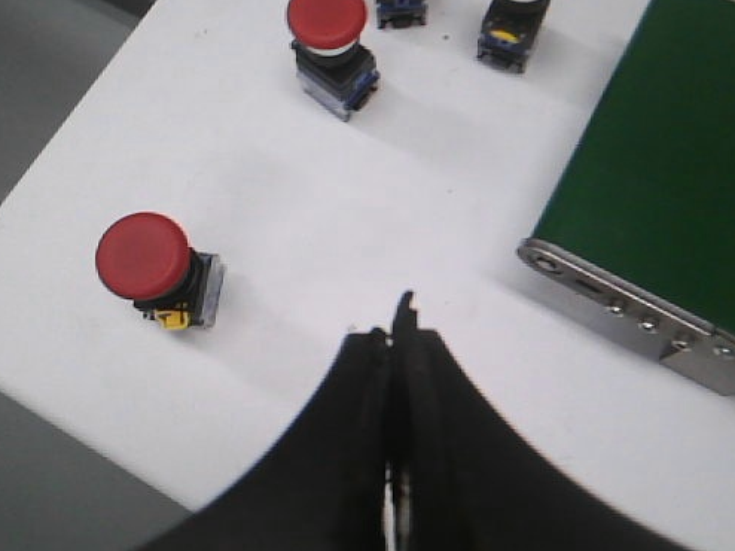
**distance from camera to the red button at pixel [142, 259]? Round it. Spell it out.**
Thirty centimetres.

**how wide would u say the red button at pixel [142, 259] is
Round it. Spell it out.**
Four centimetres.

